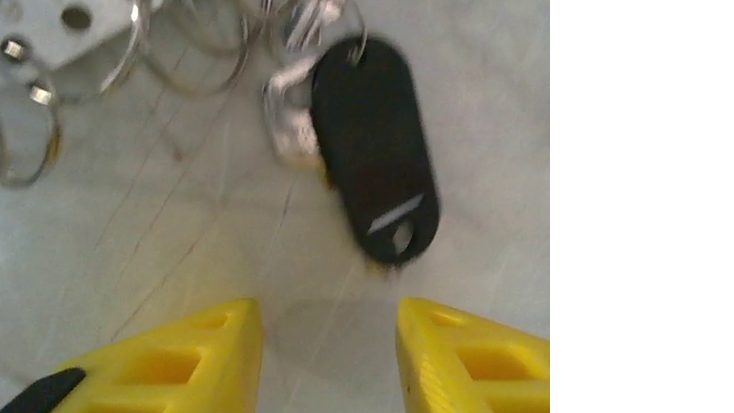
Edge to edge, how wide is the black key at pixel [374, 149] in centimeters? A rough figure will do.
2
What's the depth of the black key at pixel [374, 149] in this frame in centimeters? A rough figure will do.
9
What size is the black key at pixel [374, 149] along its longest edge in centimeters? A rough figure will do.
5
